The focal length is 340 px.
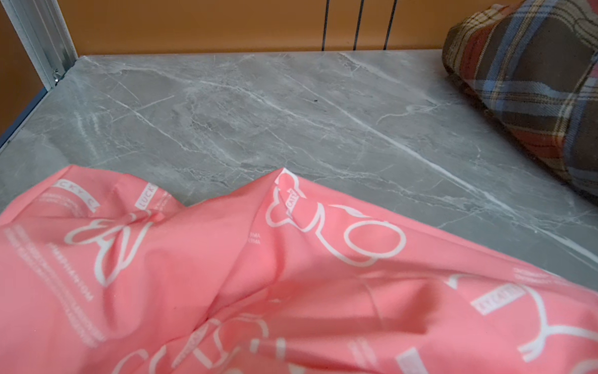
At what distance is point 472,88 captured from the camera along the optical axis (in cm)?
32.1

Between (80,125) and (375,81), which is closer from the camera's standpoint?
(80,125)

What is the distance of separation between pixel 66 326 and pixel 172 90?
0.942ft

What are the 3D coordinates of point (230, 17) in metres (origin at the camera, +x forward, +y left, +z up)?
(0.414, 0.085, 0.188)

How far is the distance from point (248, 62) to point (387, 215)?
10.91 inches

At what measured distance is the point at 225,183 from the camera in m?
0.254

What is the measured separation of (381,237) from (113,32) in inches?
16.77

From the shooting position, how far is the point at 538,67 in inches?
10.69

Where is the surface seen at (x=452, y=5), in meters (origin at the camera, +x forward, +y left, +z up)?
(0.423, -0.165, 0.186)

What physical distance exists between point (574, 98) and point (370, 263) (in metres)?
0.197

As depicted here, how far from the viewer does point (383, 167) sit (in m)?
0.274

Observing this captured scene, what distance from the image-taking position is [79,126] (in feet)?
0.968

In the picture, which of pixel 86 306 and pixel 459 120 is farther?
pixel 459 120

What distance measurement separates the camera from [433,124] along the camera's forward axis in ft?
1.031

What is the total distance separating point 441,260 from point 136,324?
0.124 metres

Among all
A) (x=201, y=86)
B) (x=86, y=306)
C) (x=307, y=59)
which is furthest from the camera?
(x=307, y=59)

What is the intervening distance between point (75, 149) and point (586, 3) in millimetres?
400

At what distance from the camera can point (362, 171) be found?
27.0 centimetres

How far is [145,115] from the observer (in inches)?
12.23

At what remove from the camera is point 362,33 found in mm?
436

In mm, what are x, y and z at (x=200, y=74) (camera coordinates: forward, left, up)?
(366, 110, 114)

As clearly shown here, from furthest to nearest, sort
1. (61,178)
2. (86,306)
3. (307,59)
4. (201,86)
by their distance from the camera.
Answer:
(307,59) → (201,86) → (61,178) → (86,306)

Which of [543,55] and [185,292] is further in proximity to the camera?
[543,55]
